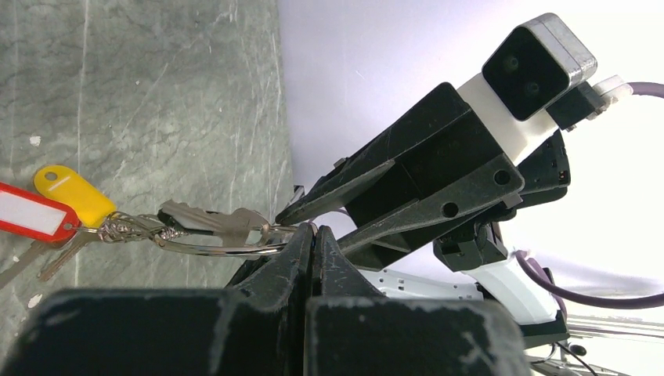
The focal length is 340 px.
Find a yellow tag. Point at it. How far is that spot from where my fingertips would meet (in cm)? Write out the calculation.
Where the fingertips would meet: pixel (317, 229), depth ≈ 14.9 cm
Yellow tag: pixel (61, 184), depth ≈ 19.8 cm
Ahead = object depth - fingertip depth = 19.8 - 14.9 = 4.9 cm
Right of the fingertips ≈ -15.4 cm
Down from the fingertips ≈ -2.1 cm
Distance = √(ahead² + right² + down²) = √(4.9² + (-15.4)² + (-2.1)²) = 16.3 cm
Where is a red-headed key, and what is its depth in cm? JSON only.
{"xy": [37, 218], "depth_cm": 17.8}
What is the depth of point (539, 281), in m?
0.402
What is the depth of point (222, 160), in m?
0.413
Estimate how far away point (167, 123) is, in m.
0.310
